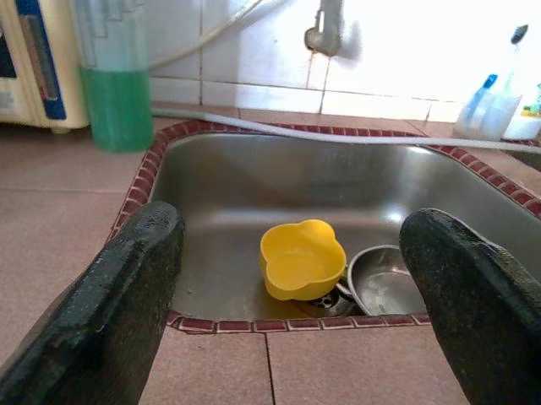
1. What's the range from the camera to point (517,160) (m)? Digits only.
0.466
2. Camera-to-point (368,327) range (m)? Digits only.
0.193
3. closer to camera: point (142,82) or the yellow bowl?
point (142,82)
